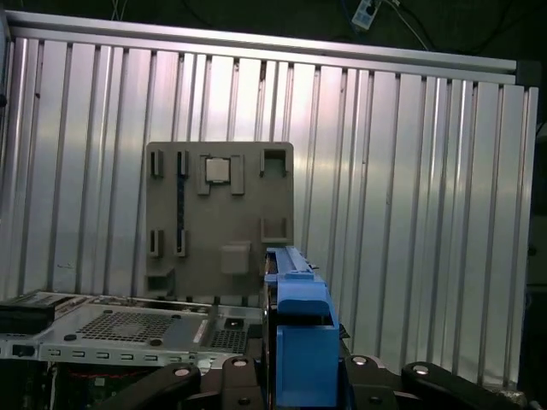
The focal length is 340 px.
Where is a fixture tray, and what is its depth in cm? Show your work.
Pixel: (220, 217)
Opposite edges: (219, 142), (219, 299)
Size in pixels = 299 - 142 = 157 px
True size ≈ 22.4 cm
Depth = focal length * true size / size in pixels = 340 * 22.4 / 157 = 48.5 cm
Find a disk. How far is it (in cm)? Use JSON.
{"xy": [299, 334], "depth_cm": 11.4}
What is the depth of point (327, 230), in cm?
49.6
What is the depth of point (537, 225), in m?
0.985
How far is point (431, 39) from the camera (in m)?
1.383
